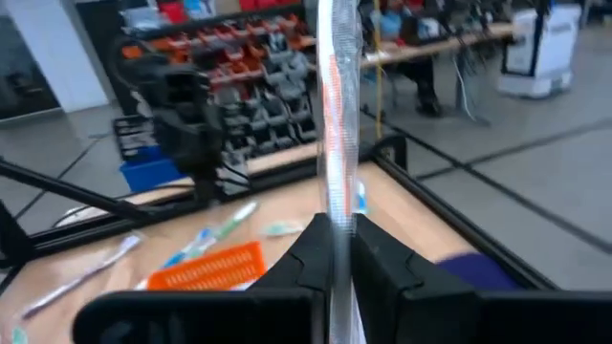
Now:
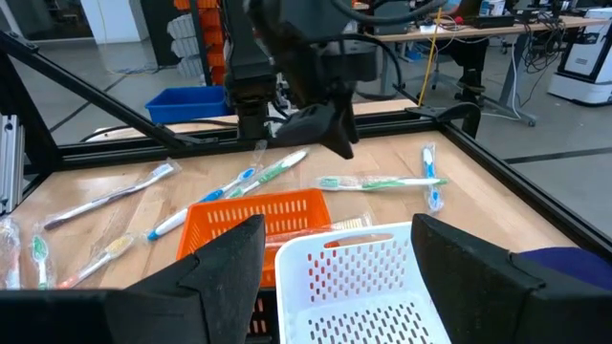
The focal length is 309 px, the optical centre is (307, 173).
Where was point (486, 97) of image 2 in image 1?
[443, 106]
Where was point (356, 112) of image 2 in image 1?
[298, 158]
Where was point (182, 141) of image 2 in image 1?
[144, 212]
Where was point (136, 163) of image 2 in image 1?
[105, 239]
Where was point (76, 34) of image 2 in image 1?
[42, 107]
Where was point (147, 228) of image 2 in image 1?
hidden
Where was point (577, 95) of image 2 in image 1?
[523, 91]
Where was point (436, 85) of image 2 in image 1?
[396, 101]
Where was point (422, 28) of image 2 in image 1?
[367, 56]
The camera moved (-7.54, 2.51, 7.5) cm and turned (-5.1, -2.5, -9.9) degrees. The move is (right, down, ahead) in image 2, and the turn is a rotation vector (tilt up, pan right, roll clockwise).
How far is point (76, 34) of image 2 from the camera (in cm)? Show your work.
In image 1: (42, 107)
Lens distortion: small
Without the rotation = (42, 107) rotated by (5.1, 2.5, 9.9) degrees = (75, 37)
Shift in y = 37 - 34 = 3 px, too small to triangulate
Depth ≈ 469.5 cm
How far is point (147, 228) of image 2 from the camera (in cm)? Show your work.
In image 1: hidden, so can't triangulate
Depth ≈ 40.3 cm
